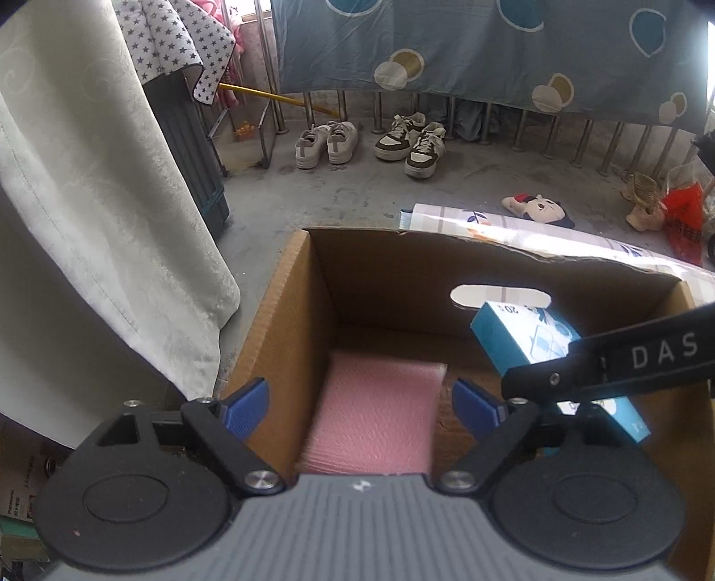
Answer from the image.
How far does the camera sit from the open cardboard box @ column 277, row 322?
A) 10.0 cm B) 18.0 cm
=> B
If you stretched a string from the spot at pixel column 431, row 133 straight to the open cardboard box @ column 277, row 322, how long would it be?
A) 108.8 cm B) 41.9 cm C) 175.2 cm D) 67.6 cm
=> A
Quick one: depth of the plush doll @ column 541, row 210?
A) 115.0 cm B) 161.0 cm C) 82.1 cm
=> C
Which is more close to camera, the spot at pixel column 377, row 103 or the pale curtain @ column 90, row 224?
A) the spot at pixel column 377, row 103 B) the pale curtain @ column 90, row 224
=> B
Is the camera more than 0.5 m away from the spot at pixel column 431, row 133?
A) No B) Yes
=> B
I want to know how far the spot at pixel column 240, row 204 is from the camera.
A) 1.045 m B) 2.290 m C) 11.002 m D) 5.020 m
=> A
